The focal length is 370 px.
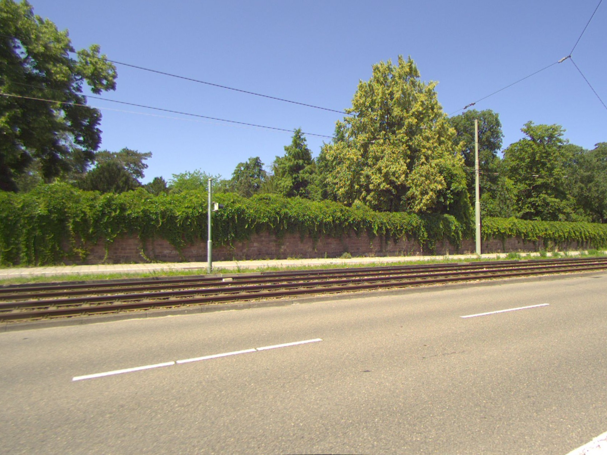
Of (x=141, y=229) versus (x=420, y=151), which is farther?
(x=420, y=151)

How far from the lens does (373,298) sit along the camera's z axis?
8458 millimetres

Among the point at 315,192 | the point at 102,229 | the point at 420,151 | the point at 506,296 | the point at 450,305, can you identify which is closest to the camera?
the point at 450,305

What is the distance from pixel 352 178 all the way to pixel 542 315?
23.7m

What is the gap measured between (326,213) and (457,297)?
47.1 ft

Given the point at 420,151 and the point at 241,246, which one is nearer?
the point at 241,246

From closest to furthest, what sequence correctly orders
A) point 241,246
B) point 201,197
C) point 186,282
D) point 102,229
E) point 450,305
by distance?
point 450,305 → point 186,282 → point 102,229 → point 201,197 → point 241,246

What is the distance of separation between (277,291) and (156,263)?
8837 millimetres

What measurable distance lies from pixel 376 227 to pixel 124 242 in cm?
1496

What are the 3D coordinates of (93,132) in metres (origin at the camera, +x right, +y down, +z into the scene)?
(-12.02, -5.26, 22.35)

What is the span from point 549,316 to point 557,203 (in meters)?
39.7

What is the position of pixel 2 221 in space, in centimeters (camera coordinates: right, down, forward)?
(-1209, -24, 1590)

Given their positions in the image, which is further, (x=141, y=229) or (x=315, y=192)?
(x=315, y=192)

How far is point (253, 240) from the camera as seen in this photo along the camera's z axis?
69.3 feet

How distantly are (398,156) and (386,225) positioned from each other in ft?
17.2

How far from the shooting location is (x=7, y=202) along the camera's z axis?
1598cm

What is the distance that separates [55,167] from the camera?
23416 millimetres

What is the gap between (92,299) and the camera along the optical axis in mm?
9307

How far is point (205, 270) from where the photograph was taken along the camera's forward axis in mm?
14573

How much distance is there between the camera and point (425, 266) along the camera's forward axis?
16.7m

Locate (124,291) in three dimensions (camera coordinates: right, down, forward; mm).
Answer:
(-4462, 1543, 9653)

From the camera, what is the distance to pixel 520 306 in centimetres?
739

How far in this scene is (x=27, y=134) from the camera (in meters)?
18.5
